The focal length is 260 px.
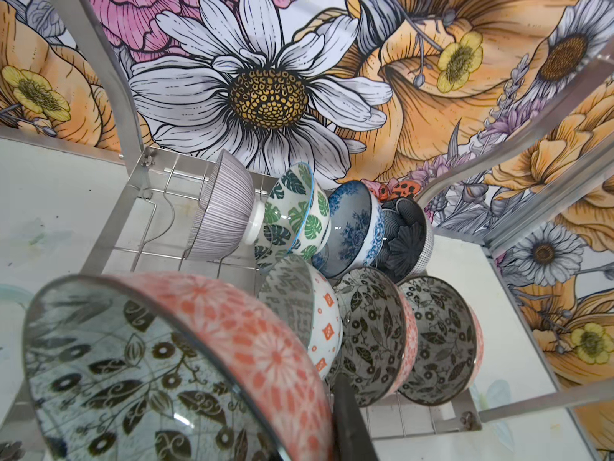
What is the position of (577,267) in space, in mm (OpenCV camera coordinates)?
(507, 64, 447)

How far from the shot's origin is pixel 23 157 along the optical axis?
34.4 centimetres

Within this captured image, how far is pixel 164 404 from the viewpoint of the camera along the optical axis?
122mm

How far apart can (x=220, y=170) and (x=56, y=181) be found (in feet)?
0.814

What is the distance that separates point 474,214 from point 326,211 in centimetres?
44.7

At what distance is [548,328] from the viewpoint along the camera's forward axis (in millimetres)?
470

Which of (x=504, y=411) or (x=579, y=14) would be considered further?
(x=579, y=14)

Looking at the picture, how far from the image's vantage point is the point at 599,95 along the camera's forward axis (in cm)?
37.0

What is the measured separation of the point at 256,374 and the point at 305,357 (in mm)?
21

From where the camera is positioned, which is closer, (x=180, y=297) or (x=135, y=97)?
(x=180, y=297)

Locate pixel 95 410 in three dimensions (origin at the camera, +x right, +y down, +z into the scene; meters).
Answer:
(-0.087, 0.070, 0.108)

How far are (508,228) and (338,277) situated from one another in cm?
50.9

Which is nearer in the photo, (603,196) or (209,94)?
(209,94)

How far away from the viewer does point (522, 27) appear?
311 millimetres

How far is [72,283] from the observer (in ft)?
0.241

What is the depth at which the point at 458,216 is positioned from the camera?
21.75 inches

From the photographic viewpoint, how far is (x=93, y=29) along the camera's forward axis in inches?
7.77

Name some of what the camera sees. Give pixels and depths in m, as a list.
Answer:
- bowl [152,371]: 0.118 m
